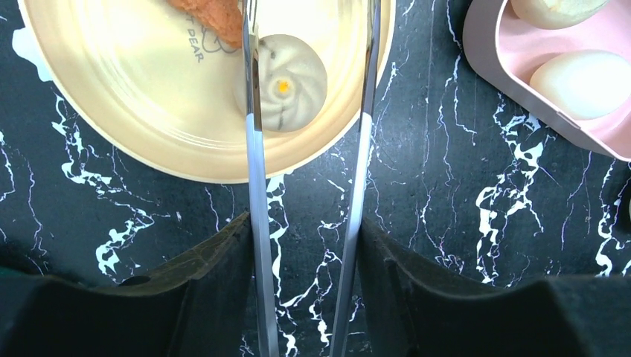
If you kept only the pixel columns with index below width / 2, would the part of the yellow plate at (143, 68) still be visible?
Yes.
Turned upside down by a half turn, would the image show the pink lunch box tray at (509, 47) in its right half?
No.
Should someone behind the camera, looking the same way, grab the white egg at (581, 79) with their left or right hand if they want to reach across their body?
Left.
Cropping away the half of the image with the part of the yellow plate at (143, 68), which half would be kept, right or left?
Right.
